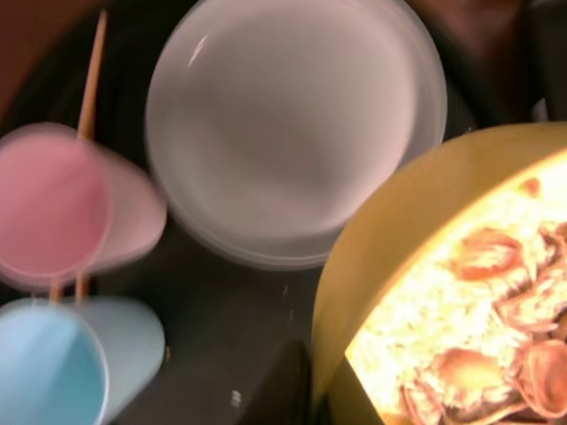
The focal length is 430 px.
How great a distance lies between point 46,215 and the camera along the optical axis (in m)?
0.220

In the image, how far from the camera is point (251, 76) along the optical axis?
0.285 metres

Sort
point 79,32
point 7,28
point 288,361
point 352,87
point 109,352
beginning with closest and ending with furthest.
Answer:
point 288,361 → point 109,352 → point 352,87 → point 79,32 → point 7,28

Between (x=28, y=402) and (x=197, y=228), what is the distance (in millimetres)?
128

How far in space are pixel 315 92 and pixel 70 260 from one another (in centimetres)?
17.3

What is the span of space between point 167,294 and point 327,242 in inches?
4.51

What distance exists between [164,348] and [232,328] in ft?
0.162

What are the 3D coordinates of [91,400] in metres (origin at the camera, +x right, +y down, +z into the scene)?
(-0.102, 0.101, 0.235)

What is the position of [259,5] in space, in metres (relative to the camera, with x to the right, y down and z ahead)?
(-0.015, -0.136, 0.279)

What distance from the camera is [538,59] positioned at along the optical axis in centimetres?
25.3

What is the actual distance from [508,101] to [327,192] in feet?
0.419

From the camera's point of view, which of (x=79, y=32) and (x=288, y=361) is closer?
(x=288, y=361)

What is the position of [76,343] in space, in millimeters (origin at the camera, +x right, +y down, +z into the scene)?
(-116, 74, 248)

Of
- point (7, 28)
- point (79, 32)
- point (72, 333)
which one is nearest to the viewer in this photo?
point (72, 333)

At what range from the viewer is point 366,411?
62 millimetres

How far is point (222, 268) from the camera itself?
28.6 centimetres

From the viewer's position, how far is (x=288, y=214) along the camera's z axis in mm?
277

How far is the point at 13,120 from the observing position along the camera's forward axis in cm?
31.7

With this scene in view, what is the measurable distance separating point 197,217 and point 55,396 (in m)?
0.125

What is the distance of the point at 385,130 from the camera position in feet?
0.874

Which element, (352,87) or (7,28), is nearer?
(352,87)

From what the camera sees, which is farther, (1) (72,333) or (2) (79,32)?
(2) (79,32)

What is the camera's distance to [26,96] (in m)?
0.311
